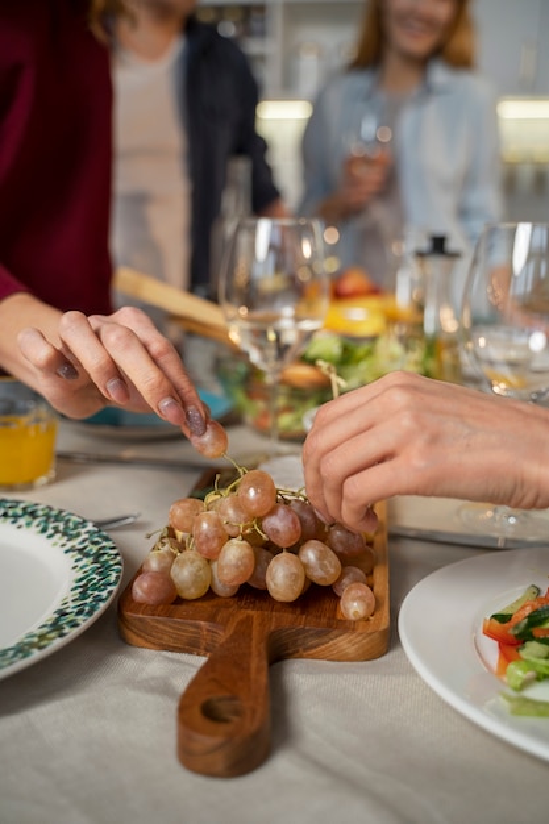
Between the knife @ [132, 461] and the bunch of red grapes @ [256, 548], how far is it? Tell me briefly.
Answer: ~307 millimeters
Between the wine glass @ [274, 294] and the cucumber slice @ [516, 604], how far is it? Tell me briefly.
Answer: ~427 millimeters
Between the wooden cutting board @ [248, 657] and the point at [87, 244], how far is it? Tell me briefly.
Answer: ~827 millimeters
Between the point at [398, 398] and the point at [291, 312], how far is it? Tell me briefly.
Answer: ~387 millimeters
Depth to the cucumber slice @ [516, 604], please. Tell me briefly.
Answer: About 783 millimeters.
